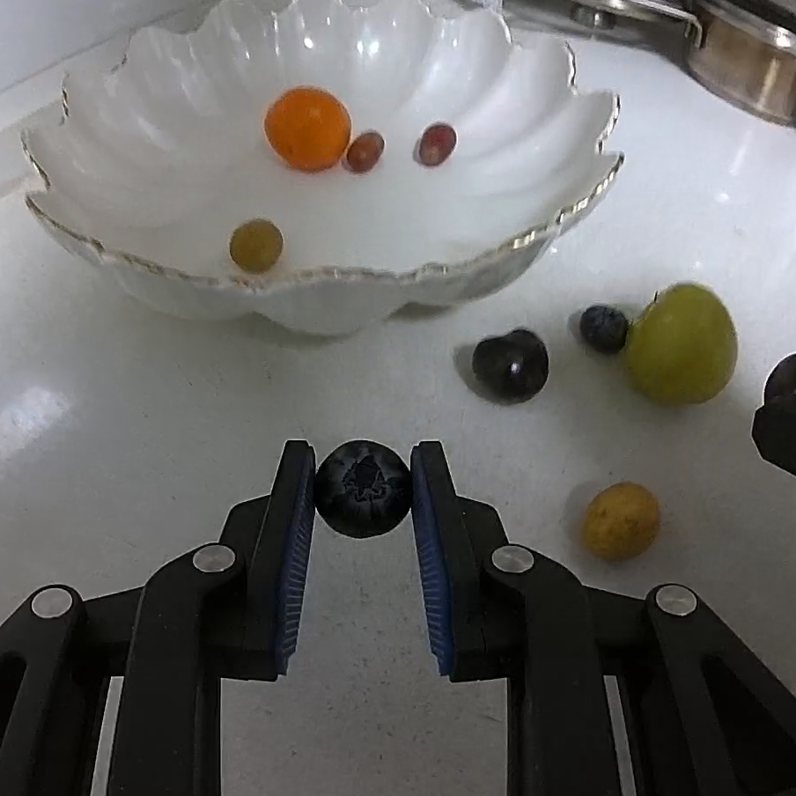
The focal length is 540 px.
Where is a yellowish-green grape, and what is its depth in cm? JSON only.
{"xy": [255, 245], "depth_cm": 22.5}
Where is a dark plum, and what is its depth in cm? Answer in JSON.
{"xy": [511, 364], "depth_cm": 18.8}
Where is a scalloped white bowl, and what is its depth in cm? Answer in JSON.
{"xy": [158, 73], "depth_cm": 28.9}
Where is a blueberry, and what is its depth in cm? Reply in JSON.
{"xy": [363, 486], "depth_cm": 10.5}
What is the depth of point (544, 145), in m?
0.261
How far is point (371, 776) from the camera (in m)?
0.118
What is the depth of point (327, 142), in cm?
26.6
